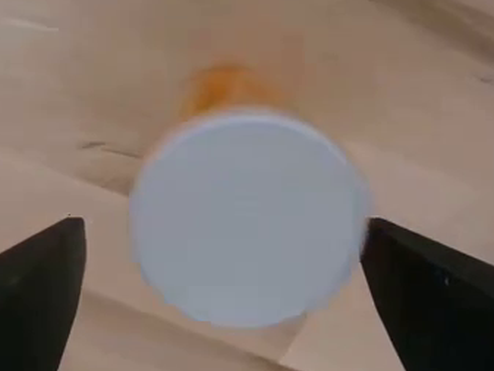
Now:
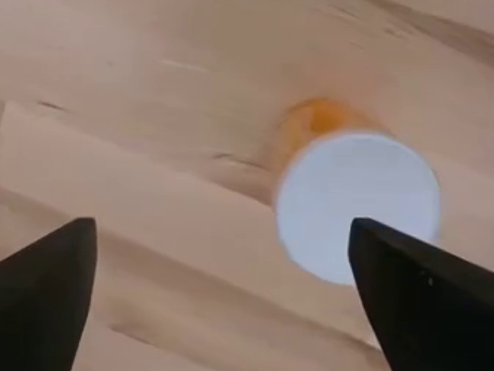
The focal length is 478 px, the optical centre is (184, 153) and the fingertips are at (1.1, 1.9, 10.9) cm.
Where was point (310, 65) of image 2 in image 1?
[203, 26]
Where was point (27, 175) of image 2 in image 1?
out of view
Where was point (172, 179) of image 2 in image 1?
[30, 174]
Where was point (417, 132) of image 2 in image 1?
[337, 114]
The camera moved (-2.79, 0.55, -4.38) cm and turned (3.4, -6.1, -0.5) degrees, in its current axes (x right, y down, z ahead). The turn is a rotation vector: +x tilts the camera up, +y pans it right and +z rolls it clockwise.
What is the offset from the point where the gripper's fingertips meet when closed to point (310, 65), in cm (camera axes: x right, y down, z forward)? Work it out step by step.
In image 1: (203, 26)
Lens distortion: small
Without the rotation = (203, 26) rotated by (-3.4, 6.1, 0.5) degrees = (255, 55)
Parallax in x = 255 - 310 = -55 px
Pixels from centre = 255 - 184 = 71 px
Depth = (focal length · move right - pixels from centre · move ahead) / parallax = (478 · (-2.79) - 71 · (-4.38)) / (-55) = (-1333.62 - (-310.98)) / (-55) = -1022.64 / (-55) = 18.6 cm
Right of the camera = (x - centre x) · depth / focal length = (310 - 184) · 18.6 / 478 = 4.9 cm
Down from the camera = (y - centre y) · depth / focal length = (65 - 153) · 18.6 / 478 = -3.4 cm
Offset = (right, down, depth) - fingertips = (4.9, -3.4, 18.6) - (1.1, 1.9, 10.9) = (3.8, -5.3, 7.7) cm
If I closed now, would that point be between the fingertips? no
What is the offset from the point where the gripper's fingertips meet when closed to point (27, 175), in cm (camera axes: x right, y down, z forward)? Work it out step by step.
In image 1: out of view, so can't triangulate
Depth ≈ 21.5 cm
Right of the camera = (x - centre x) · depth / focal length = (27 - 184) · 21.5 / 478 = -7.1 cm
Down from the camera = (y - centre y) · depth / focal length = (175 - 153) · 21.5 / 478 = 1.0 cm
Offset = (right, down, depth) - fingertips = (-7.1, 1.0, 21.5) - (1.1, 1.9, 10.9) = (-8.2, -0.9, 10.6) cm
If I closed now, would that point be between the fingertips? no
